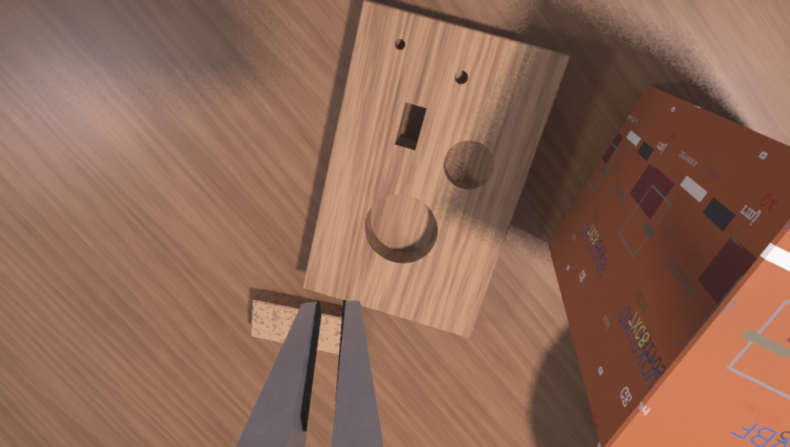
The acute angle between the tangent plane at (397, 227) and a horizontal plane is 0°.
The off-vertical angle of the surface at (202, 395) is 90°.
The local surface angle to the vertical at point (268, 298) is 1°.
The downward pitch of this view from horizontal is 68°.
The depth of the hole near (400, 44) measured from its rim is 7 millimeters.
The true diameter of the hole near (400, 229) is 35 millimeters.
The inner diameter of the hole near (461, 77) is 6 millimeters.
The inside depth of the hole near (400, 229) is 14 millimeters.
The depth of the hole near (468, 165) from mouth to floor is 8 millimeters.
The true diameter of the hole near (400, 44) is 4 millimeters.
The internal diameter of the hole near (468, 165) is 22 millimeters.
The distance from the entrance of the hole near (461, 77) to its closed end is 7 millimeters.
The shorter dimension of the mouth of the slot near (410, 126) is 10 millimeters.
